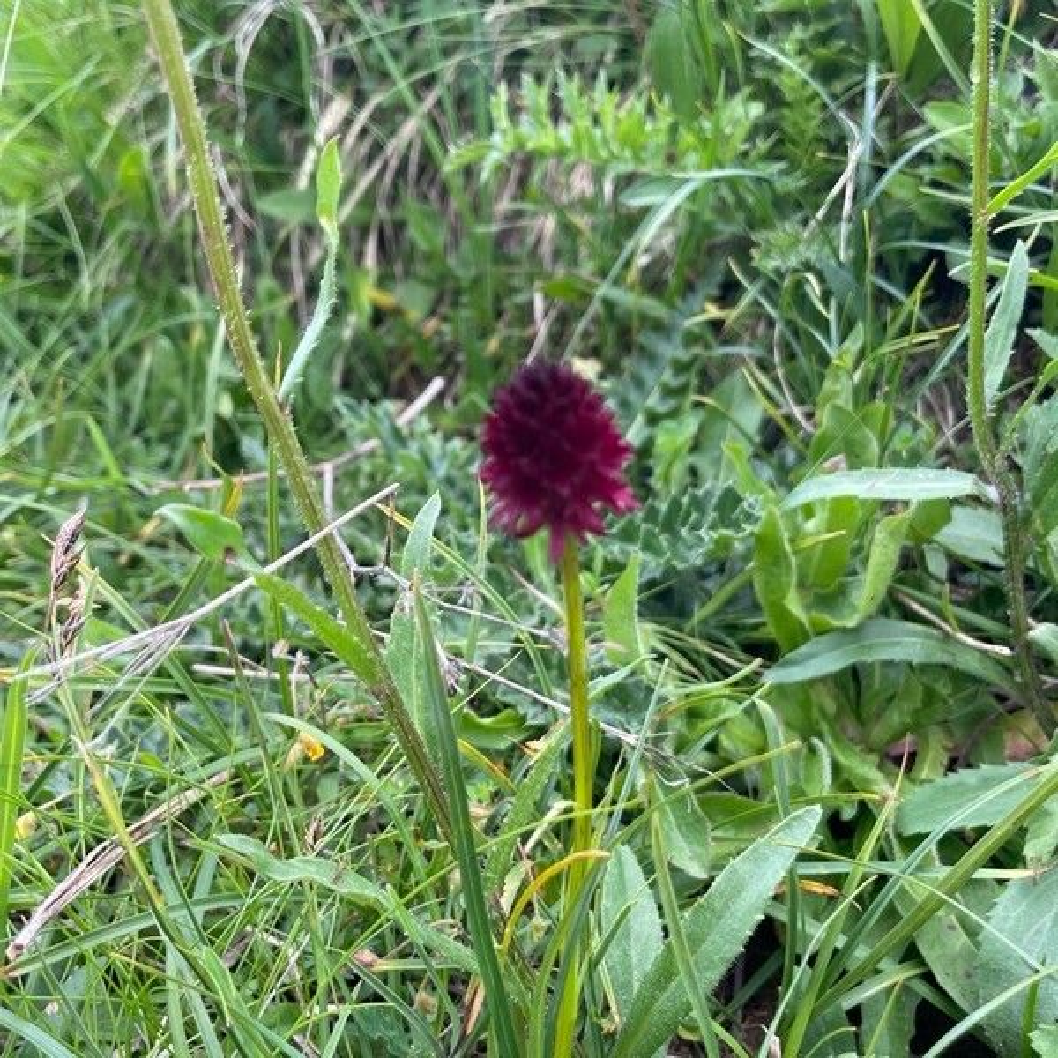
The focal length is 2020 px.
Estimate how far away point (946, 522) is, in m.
0.313
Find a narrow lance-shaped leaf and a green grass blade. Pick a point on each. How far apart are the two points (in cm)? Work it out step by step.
Narrow lance-shaped leaf: at (328, 265), depth ~ 25.0 cm
Green grass blade: at (466, 843), depth ~ 22.9 cm
Difference in the image plane ~ 7.0 cm
Depth difference = 25.0 - 22.9 = 2.1 cm
Distance = sqrt(difference in the image plane**2 + depth difference**2) = sqrt(7.0**2 + 2.1**2) = 7.3 cm
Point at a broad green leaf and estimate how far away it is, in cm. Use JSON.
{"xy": [713, 933], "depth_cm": 25.0}
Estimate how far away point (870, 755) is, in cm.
31.3
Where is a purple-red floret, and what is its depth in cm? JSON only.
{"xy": [554, 455], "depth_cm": 21.1}
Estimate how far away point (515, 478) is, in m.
0.212
